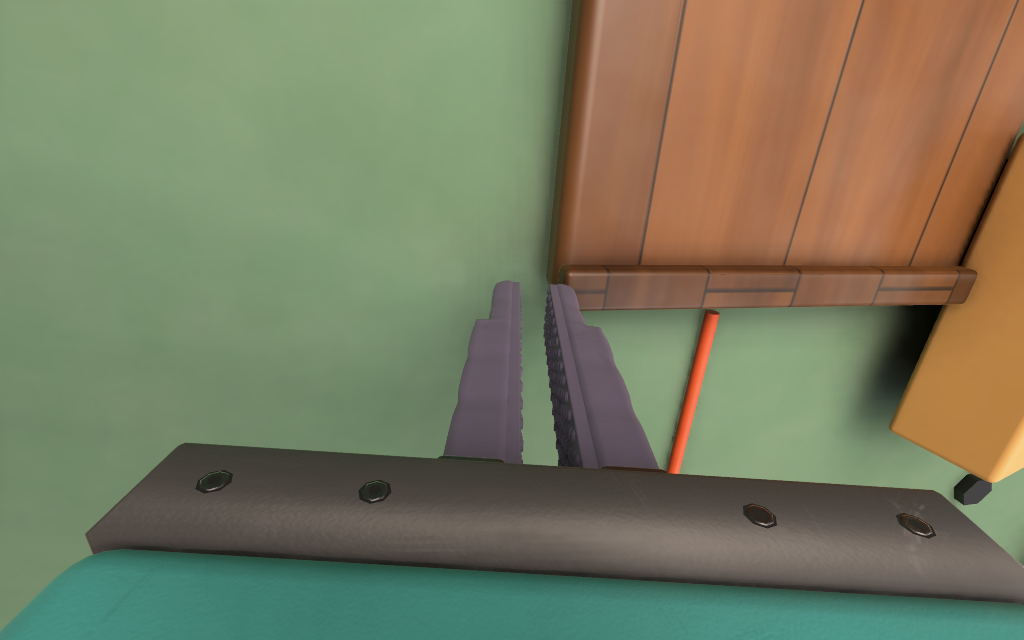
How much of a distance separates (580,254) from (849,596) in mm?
167

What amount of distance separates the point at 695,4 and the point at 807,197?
10.5cm

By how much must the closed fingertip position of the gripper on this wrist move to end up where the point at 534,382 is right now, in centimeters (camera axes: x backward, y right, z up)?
(-5.7, 0.4, -4.1)

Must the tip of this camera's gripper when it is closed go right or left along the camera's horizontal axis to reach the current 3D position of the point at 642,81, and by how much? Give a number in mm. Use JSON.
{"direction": "right", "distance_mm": 44}

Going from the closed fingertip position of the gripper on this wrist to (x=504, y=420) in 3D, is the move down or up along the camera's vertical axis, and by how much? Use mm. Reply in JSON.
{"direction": "down", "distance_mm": 28}

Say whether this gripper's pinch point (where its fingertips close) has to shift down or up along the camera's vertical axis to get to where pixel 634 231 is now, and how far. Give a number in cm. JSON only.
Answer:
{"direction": "up", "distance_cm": 3.5}

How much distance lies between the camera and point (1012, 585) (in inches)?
2.46

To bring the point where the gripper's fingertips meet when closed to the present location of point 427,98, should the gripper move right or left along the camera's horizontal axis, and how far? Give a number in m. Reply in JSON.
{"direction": "left", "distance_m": 0.045}

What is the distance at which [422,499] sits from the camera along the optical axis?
69mm

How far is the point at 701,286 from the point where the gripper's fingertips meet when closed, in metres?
0.081

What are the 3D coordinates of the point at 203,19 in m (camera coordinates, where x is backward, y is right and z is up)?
(-0.172, -0.114, 0.111)

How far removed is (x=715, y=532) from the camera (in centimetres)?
6.7

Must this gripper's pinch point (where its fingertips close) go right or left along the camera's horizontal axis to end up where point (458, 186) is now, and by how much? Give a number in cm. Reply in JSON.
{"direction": "left", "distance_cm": 3.4}

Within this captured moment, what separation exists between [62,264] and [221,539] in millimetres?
207

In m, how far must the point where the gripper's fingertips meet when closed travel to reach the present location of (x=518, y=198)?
0.055

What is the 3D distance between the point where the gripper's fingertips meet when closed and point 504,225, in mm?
46

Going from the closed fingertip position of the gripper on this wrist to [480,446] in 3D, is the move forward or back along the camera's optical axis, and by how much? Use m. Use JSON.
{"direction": "back", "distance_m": 0.110}

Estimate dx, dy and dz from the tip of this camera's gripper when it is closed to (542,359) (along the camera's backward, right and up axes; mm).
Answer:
(-52, 8, -27)

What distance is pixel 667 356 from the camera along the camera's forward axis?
0.276 meters

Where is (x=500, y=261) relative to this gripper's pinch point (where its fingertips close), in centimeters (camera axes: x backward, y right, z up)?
(-2.4, -1.5, 2.4)
